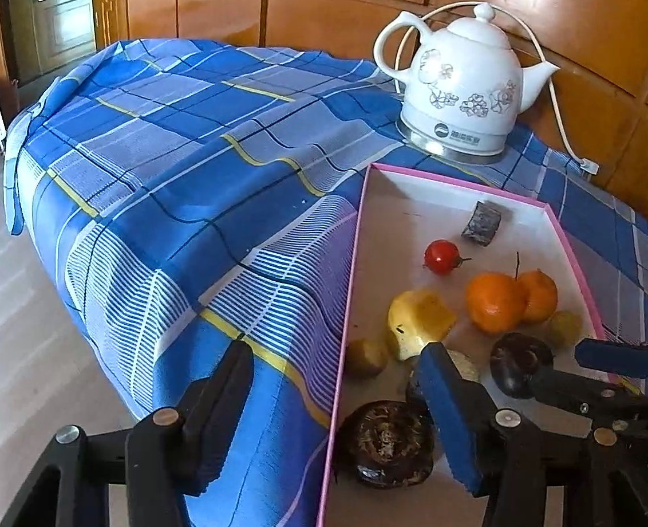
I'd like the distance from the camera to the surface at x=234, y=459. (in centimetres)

15.5 centimetres from the camera.

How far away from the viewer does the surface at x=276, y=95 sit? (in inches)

Approximately 18.8 inches.

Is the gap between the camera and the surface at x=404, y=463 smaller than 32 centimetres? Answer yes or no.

Yes

